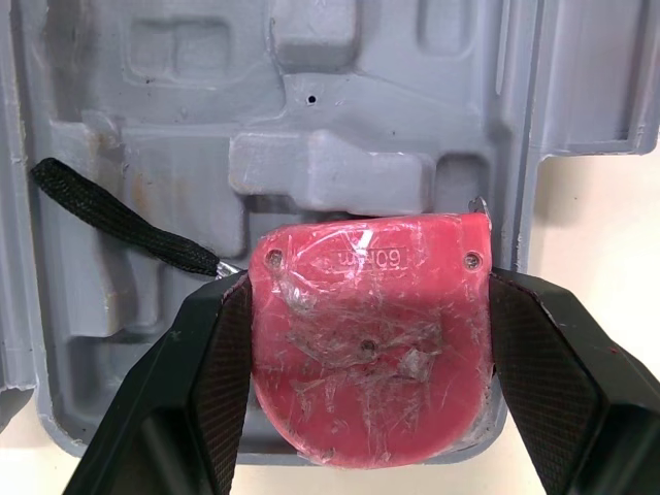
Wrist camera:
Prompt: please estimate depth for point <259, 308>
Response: 93 millimetres

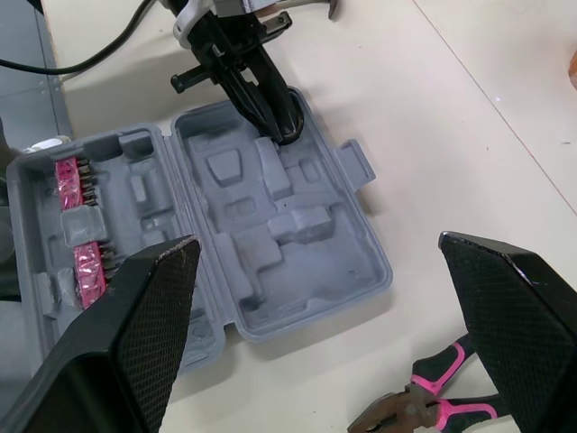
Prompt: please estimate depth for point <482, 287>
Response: 82 millimetres

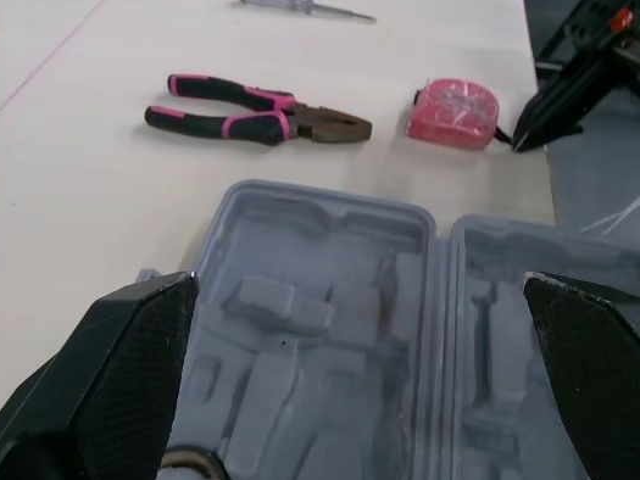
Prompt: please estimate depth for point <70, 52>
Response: 391 millimetres

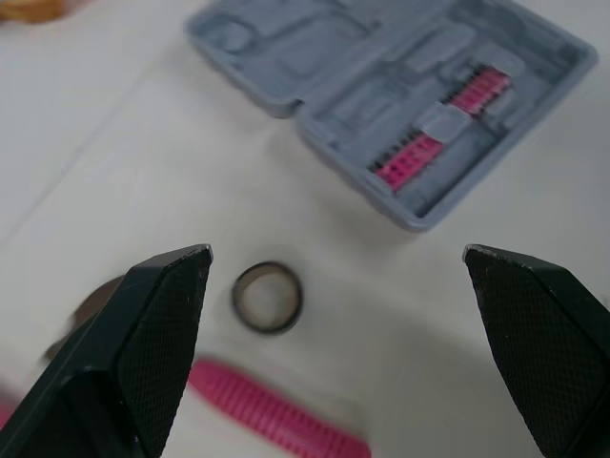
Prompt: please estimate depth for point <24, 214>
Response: 257 millimetres

